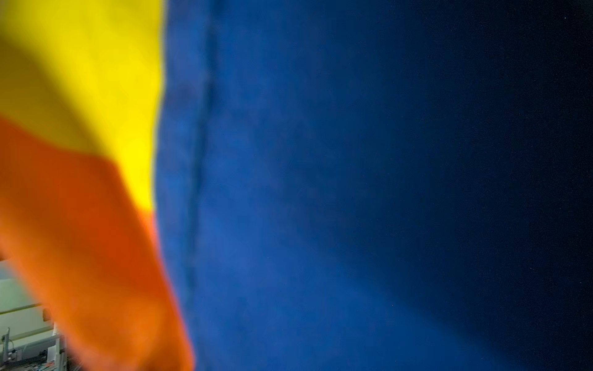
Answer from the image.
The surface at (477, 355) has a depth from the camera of 2 inches.
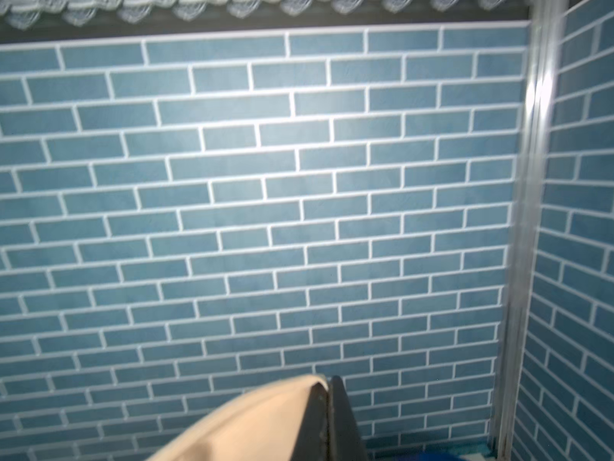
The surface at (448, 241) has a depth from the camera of 19 inches.
